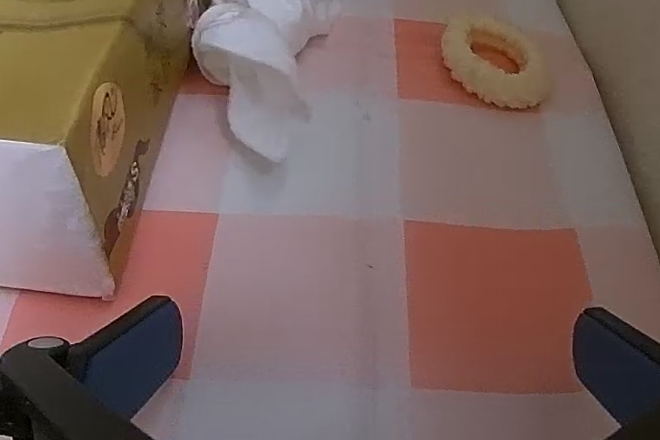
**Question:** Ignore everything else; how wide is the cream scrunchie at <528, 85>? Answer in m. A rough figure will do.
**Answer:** ~0.05 meters

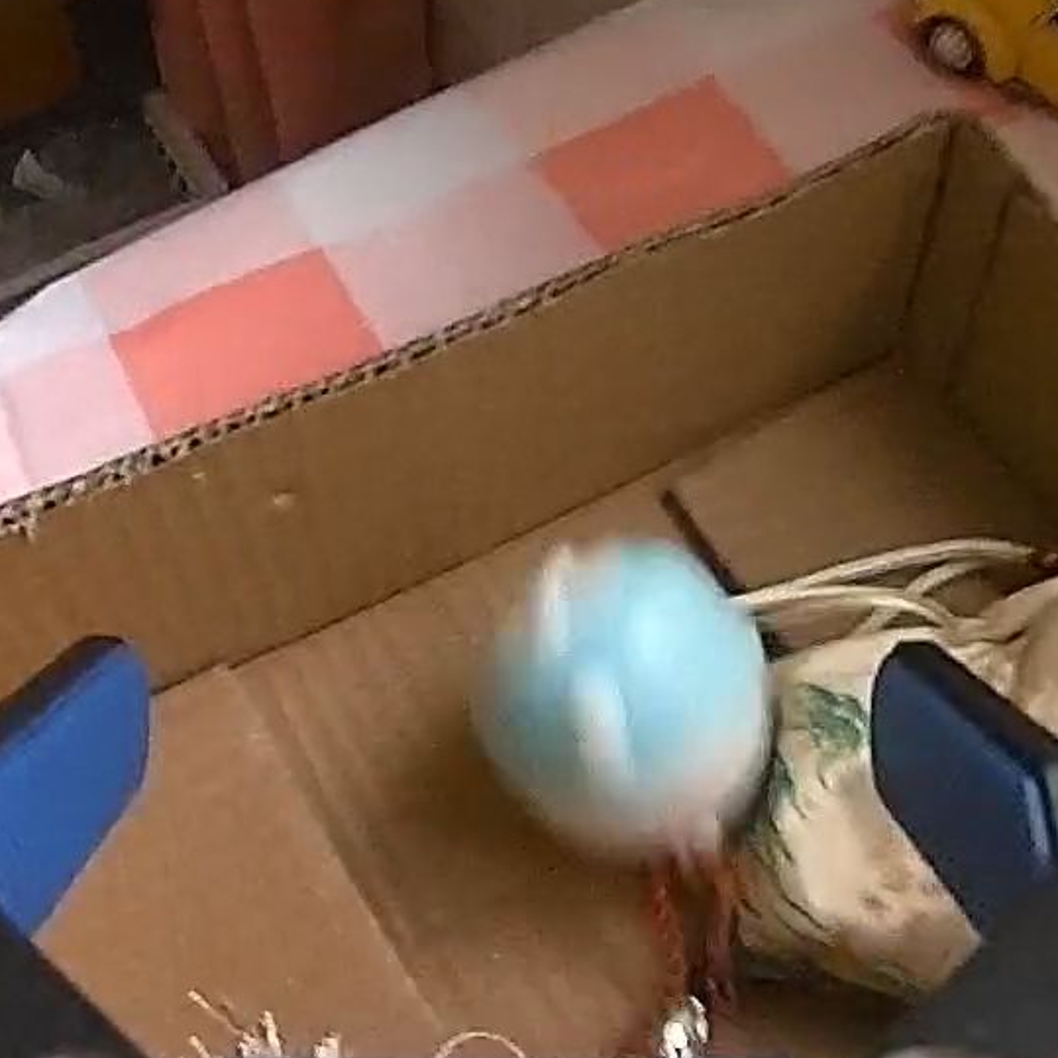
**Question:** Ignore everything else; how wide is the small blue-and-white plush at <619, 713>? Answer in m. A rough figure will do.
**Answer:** ~0.05 meters

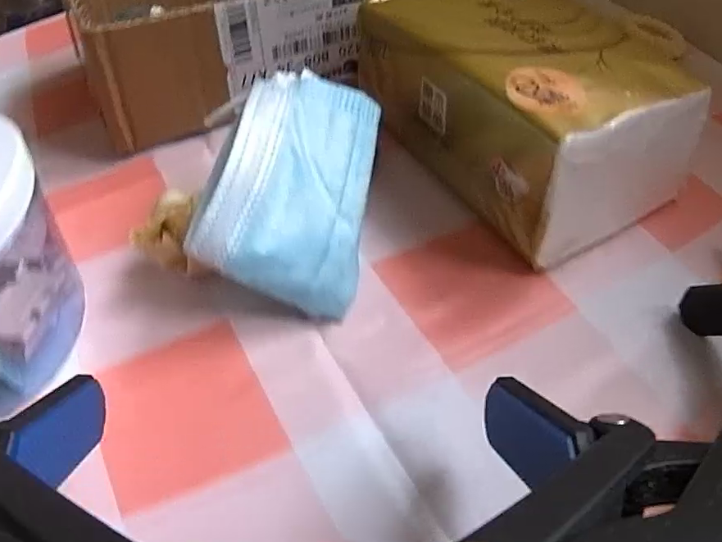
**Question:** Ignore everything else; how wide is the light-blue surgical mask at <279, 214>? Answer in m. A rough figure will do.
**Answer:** ~0.05 meters

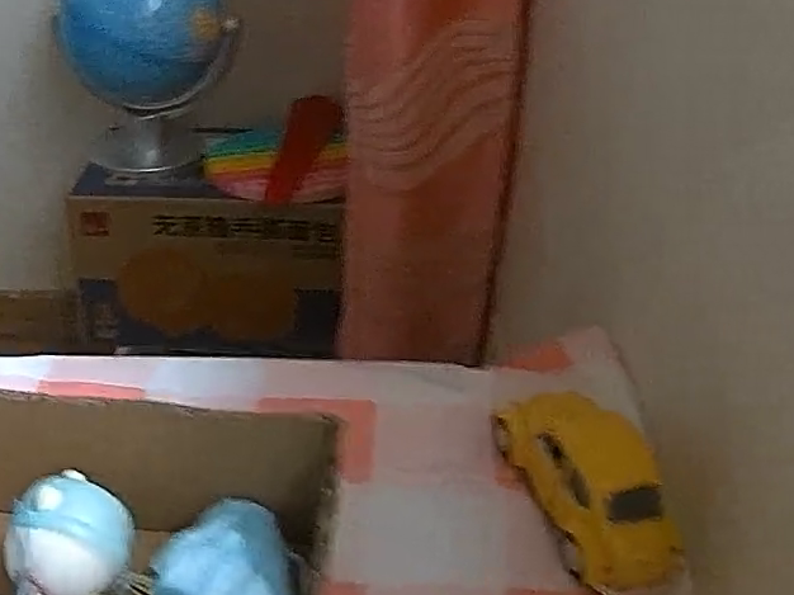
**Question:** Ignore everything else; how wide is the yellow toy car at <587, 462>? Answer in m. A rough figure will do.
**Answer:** ~0.05 meters

